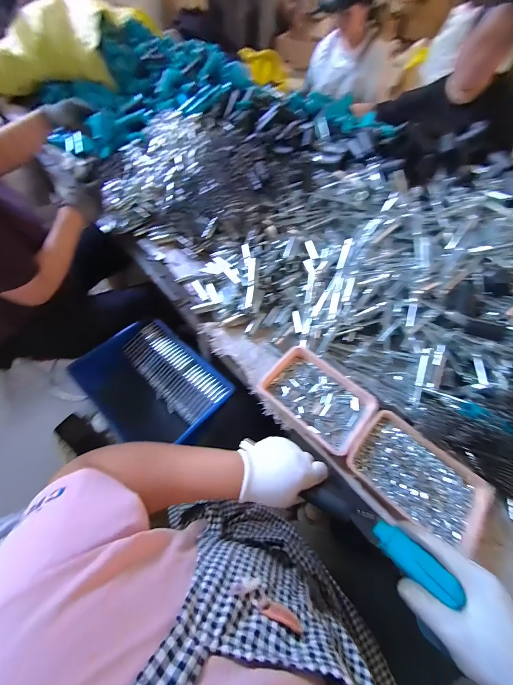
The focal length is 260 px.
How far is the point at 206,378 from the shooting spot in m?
0.762

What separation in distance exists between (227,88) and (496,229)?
929 millimetres

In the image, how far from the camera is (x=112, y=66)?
96.8 centimetres

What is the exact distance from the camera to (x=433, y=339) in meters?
0.541

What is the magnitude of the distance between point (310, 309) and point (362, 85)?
59.13 inches

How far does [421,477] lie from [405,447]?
50 mm

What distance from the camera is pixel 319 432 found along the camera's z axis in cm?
48.7

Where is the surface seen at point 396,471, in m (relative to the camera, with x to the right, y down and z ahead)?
(0.242, 0.222, 0.450)

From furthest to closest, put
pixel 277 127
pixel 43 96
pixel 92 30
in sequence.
1. pixel 43 96
2. pixel 92 30
3. pixel 277 127

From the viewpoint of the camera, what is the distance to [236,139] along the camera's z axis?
0.758 m

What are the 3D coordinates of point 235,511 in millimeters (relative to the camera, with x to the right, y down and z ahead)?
(-41, 334, 514)

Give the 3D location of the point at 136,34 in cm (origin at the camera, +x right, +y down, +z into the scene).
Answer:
(-47.3, -121.2, 102.5)

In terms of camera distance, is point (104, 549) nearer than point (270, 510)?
Yes

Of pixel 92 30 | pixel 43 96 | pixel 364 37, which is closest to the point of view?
pixel 92 30

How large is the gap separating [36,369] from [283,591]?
129.7 cm

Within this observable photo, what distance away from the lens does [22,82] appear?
1038 mm

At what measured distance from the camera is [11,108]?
1175 millimetres

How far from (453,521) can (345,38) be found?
6.788 ft

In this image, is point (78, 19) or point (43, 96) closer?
point (78, 19)

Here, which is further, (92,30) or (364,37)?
(364,37)

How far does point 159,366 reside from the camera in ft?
2.647

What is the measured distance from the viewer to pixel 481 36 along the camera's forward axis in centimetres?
101.5

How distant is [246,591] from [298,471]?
5.23 inches
